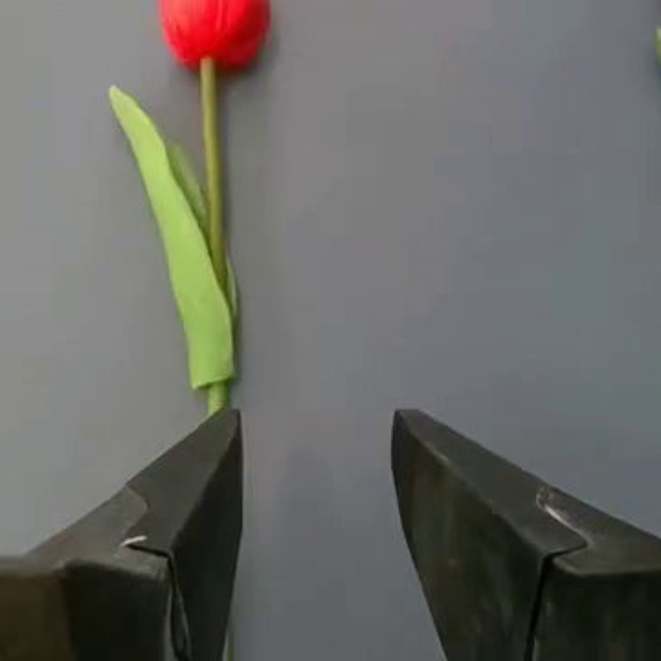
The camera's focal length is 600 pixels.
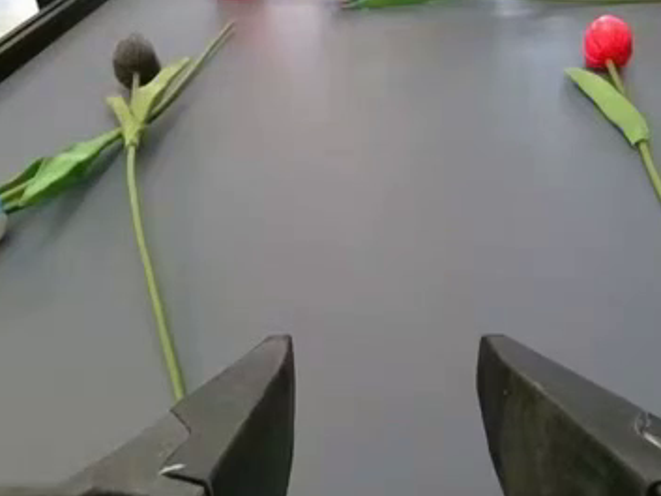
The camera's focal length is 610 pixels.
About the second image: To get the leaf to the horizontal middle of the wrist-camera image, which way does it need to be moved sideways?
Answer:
Left.
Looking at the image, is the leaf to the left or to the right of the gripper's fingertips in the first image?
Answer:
Left.
